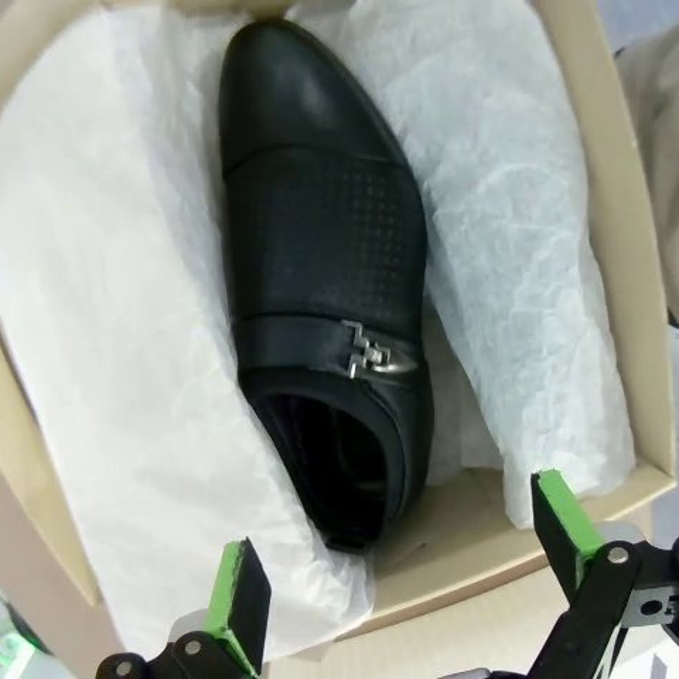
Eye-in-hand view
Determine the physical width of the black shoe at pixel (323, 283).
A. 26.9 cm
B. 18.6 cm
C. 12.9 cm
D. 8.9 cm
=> D
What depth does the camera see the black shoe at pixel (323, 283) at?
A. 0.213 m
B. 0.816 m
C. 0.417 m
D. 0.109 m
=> A
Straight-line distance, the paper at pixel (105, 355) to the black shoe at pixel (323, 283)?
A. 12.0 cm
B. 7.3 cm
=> A
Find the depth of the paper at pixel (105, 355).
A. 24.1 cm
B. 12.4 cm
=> A
